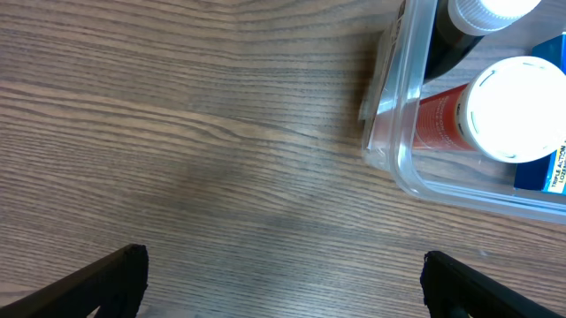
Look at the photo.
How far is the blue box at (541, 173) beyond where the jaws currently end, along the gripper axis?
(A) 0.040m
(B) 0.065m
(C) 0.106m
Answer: C
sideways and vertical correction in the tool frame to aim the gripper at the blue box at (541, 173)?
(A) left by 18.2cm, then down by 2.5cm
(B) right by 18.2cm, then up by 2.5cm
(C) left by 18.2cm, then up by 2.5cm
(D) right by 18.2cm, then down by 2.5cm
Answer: D
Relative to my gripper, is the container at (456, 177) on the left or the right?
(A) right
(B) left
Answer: A
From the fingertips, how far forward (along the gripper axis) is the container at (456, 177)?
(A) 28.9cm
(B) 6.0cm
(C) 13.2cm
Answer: C
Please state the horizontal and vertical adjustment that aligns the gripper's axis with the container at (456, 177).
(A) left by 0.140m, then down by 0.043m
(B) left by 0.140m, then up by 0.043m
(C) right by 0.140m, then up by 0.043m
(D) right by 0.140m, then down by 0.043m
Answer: D
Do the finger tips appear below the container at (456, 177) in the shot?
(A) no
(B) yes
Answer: B
